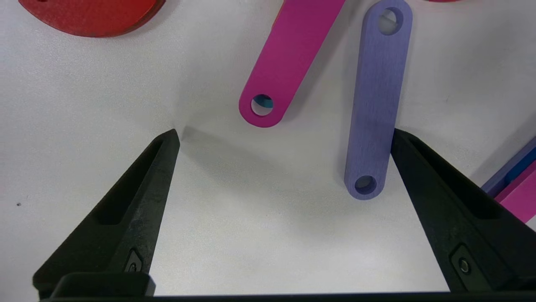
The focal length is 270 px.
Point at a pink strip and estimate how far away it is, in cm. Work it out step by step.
Location: (289, 59)
Opposite edges: (264, 44), (309, 68)
Size in pixels = √((309 - 264)² + (68 - 44)²) = 51 px
True size ≈ 2.0 cm
Distance = focal length · true size / size in pixels = 270 · 2.0 / 51 = 10.6 cm
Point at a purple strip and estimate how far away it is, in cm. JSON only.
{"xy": [377, 105], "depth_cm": 11.7}
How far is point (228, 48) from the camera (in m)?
0.115
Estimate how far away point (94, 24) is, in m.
0.105
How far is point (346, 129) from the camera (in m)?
0.127
